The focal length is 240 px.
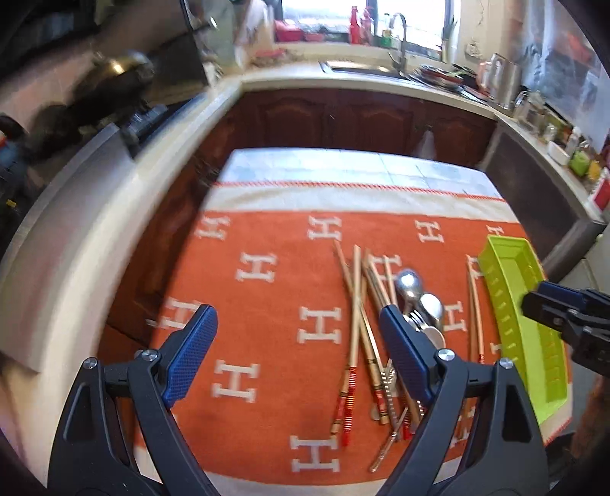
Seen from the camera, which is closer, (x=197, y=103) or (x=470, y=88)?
(x=197, y=103)

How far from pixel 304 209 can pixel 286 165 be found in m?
0.144

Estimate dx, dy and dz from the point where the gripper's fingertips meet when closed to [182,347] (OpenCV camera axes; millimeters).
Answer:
(-46, 8, -52)

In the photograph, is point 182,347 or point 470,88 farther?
point 470,88

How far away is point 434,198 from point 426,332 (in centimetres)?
27.9

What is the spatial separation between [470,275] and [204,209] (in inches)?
17.90

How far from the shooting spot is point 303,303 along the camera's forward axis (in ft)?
0.905

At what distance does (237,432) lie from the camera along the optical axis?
0.176 meters

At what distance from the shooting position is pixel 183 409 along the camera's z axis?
0.612 ft

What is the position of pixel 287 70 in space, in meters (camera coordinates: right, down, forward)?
(-0.048, -0.692, 0.777)

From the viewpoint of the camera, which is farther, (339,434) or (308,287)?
(308,287)

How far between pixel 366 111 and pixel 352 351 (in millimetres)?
832

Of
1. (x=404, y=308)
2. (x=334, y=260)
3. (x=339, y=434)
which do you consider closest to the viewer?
(x=339, y=434)

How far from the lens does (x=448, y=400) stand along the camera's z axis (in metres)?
0.049

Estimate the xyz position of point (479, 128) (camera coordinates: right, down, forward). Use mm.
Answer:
(812, -501, 729)

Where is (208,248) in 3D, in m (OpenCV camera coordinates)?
(-0.134, 0.012, 0.330)

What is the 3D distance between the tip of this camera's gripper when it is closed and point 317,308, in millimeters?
149

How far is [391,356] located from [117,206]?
360mm

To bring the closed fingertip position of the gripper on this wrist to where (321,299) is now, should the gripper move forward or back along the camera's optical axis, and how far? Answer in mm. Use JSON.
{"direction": "forward", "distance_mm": 148}

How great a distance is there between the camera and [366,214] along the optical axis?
1.212 ft

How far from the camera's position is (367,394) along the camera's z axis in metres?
0.203

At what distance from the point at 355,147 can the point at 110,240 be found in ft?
2.930

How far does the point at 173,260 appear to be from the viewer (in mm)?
404

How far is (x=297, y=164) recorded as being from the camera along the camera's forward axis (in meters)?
0.471

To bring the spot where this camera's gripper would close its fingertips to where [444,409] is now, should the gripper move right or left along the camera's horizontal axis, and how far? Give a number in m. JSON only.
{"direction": "right", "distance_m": 0.044}

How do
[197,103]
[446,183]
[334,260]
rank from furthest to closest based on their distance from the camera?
[197,103] > [446,183] > [334,260]

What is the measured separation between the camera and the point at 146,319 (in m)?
0.309
